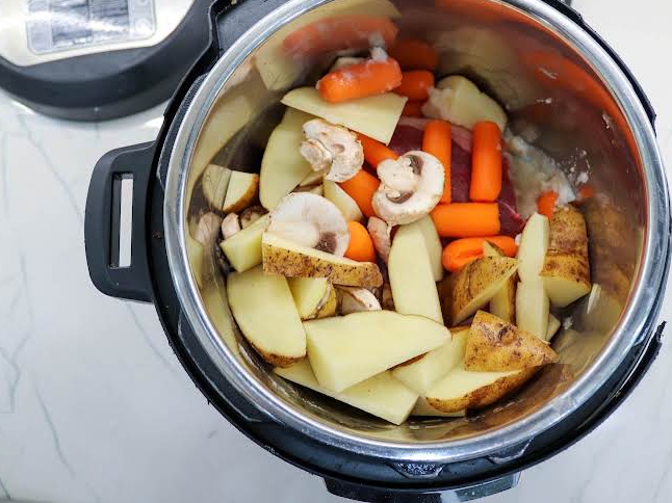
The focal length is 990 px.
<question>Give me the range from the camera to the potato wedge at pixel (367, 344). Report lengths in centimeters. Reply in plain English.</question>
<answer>The depth of the potato wedge at pixel (367, 344) is 49.4cm.</answer>
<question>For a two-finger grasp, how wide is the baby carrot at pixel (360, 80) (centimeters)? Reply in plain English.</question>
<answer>To grasp the baby carrot at pixel (360, 80), the gripper must open about 1.8cm.</answer>
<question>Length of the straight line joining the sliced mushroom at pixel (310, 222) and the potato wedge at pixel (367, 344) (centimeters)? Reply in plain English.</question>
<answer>Measured in 3D, the distance from the sliced mushroom at pixel (310, 222) to the potato wedge at pixel (367, 344) is 7.2cm.</answer>
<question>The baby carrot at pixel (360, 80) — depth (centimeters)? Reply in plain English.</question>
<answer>The baby carrot at pixel (360, 80) appears at a camera distance of 52.6cm.</answer>
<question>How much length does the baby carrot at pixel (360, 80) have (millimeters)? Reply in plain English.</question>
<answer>At full length, the baby carrot at pixel (360, 80) measures close to 45mm.</answer>
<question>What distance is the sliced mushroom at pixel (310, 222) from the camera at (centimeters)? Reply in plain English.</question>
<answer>Along the camera's viewing axis, the sliced mushroom at pixel (310, 222) is 51.7cm out.</answer>
